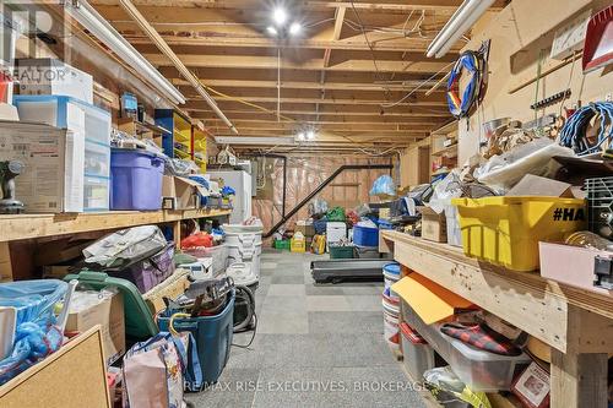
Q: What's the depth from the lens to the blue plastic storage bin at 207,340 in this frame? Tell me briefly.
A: I'd say 1.96 meters.
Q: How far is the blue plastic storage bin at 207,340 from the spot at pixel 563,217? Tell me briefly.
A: About 1.81 meters, straight-line.
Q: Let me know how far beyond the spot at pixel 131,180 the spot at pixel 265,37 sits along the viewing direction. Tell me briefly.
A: 0.49 meters more distance.
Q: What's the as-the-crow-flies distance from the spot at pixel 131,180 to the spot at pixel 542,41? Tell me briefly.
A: Around 2.47 meters, point to point.
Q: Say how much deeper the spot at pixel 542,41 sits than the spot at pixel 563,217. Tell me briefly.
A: 0.72 meters more distance.
